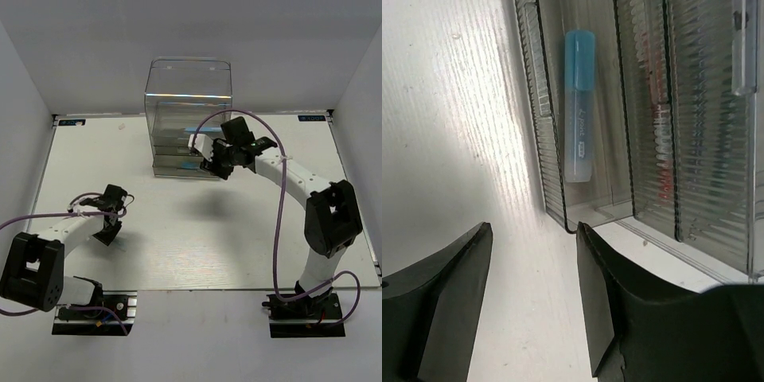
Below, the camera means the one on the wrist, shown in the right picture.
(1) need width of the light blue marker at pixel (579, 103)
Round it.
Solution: 2 cm
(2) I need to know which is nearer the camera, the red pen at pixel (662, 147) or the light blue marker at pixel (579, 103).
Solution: The red pen
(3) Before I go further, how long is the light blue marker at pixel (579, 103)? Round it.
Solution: 12 cm
